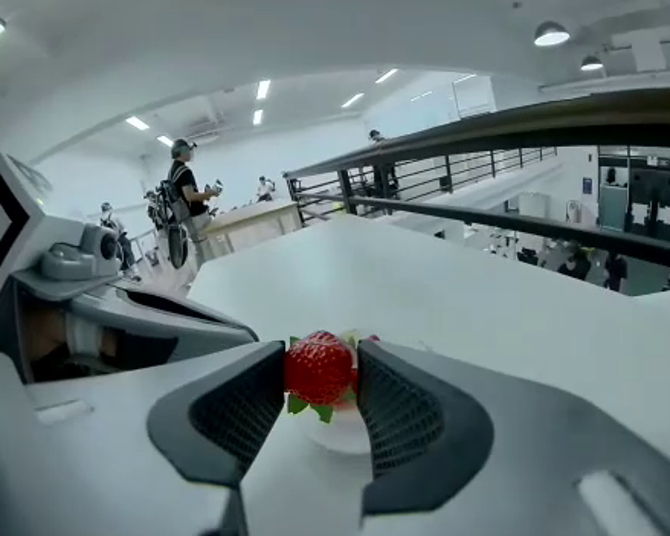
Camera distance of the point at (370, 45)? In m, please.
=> 2.267
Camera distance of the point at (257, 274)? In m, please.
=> 0.600
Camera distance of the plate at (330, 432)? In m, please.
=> 0.207
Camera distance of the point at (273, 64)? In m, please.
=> 2.012
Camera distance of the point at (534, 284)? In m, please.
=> 0.303
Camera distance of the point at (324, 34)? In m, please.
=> 2.006
